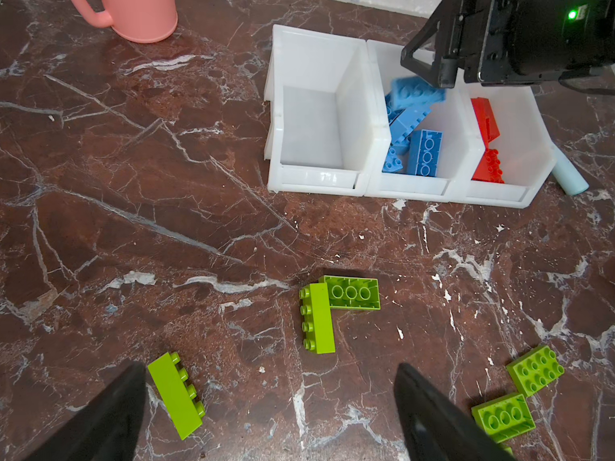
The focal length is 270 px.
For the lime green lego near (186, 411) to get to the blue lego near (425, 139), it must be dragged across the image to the right.
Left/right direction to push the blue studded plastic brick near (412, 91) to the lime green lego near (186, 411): left.
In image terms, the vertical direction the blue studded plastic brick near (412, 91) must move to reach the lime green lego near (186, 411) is down.
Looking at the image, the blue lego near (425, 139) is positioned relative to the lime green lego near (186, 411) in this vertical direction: up.
